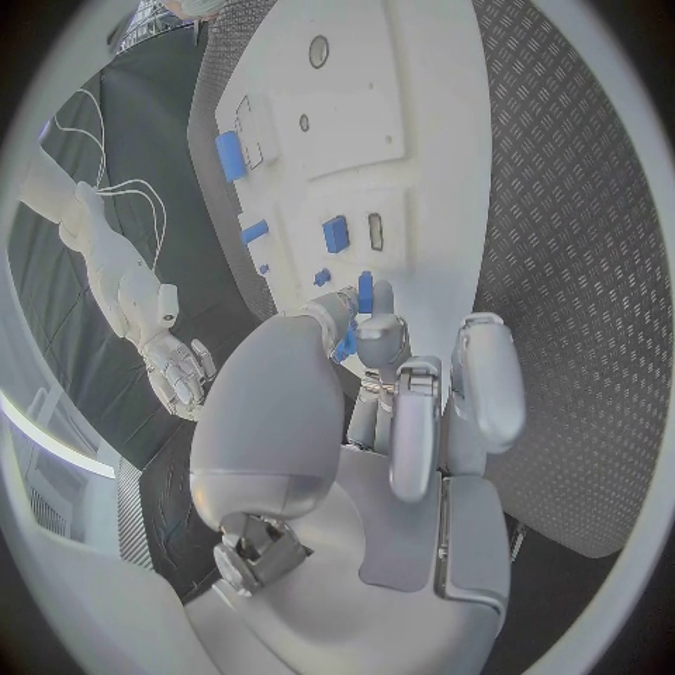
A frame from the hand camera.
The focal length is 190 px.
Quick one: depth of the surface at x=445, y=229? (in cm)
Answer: 10.4cm.
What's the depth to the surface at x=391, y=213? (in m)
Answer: 0.119m.
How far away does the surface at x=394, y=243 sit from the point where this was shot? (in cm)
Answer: 13.1cm.
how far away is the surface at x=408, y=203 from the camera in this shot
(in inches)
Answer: 4.4in.
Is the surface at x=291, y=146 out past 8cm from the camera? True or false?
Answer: True.
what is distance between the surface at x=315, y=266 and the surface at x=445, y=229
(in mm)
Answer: 162mm.
